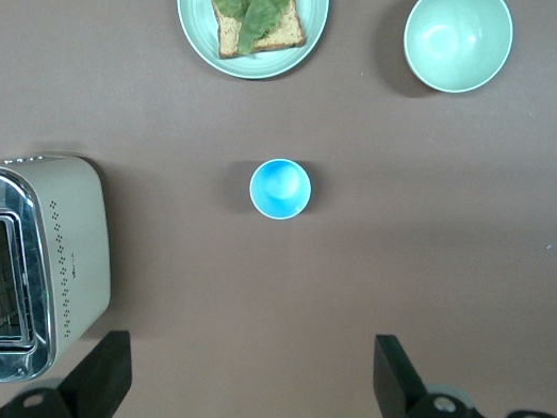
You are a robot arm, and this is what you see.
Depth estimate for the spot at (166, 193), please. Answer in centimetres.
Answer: Close to 61.0 cm.
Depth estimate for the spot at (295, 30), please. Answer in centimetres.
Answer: Close to 54.3 cm.
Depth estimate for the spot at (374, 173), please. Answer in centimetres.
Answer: Close to 59.9 cm.
